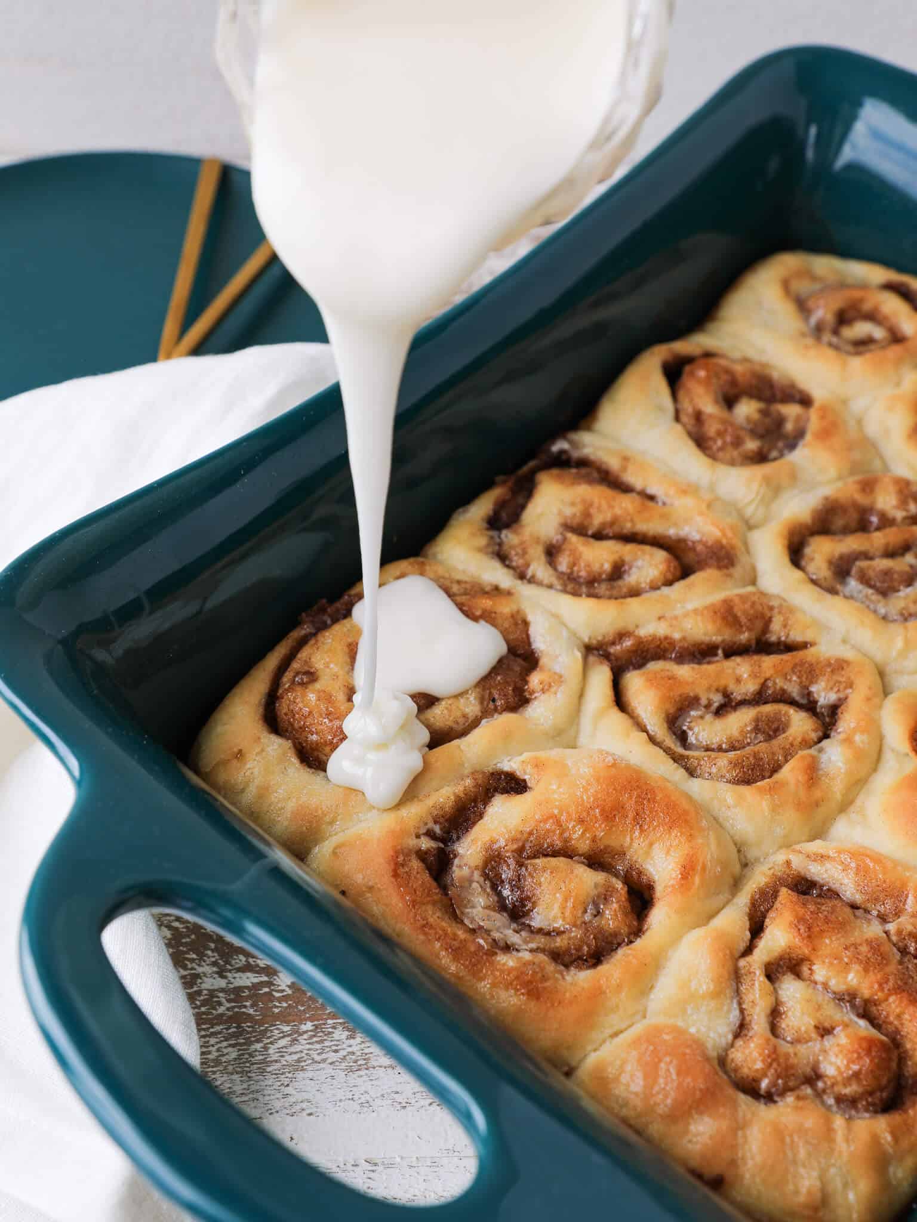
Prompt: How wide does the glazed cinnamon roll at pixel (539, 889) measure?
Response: 77 millimeters.

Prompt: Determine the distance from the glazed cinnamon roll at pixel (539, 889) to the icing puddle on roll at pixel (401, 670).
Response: 59 millimeters.

